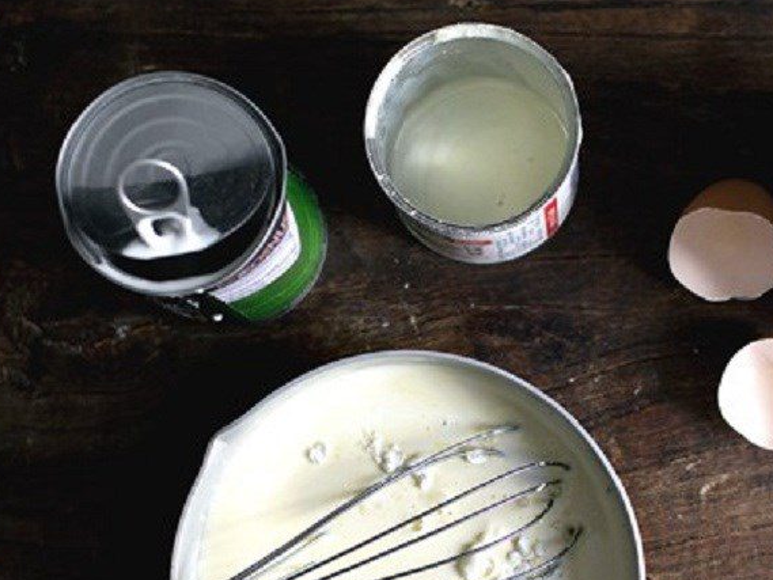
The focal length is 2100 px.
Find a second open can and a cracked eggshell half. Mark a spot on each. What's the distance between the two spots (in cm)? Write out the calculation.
Second open can: at (474, 140), depth ≈ 72.8 cm
Cracked eggshell half: at (728, 242), depth ≈ 72.9 cm
Difference across the image ≈ 9.5 cm
Depth difference = 72.9 - 72.8 = 0.1 cm
Straight-line distance = √(difference across the image² + depth difference²) = √(9.5² + 0.1²) = 9.5 cm
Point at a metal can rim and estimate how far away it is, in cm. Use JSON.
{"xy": [266, 216], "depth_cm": 67.9}
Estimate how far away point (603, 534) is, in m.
0.73
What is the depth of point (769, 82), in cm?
74.1
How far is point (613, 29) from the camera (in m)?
0.74
